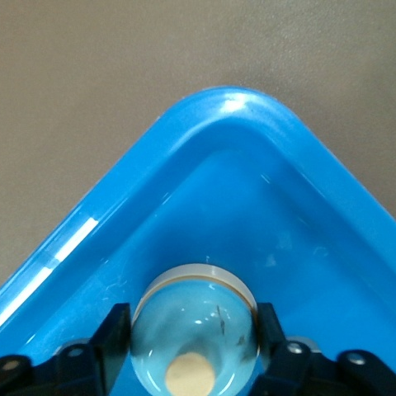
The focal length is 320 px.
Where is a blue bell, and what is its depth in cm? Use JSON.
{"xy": [195, 301], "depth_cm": 13.2}
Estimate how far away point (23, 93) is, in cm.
15.7
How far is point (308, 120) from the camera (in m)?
0.16
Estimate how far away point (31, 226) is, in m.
0.17
